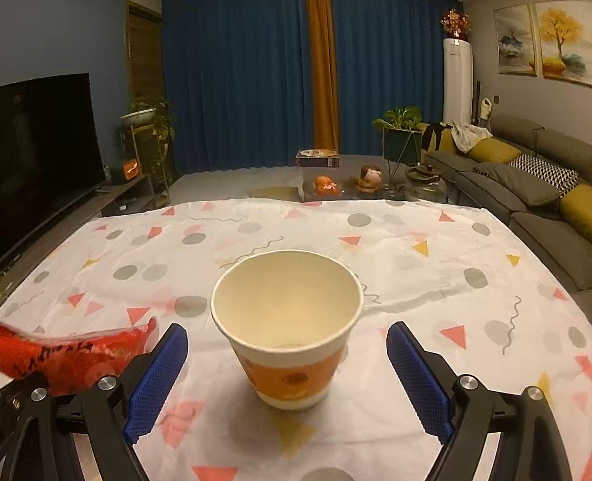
Am I right that pixel <394, 129> is closer to the camera than pixel <173, 460>, or not? True or false? -> False
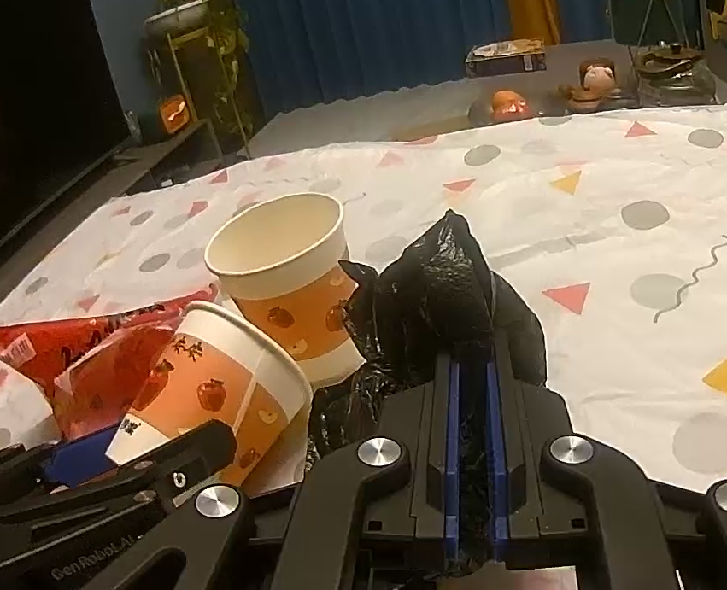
Am I right that pixel <39, 49> is closer to the camera than pixel <265, 294>, or not? True or false? -> False
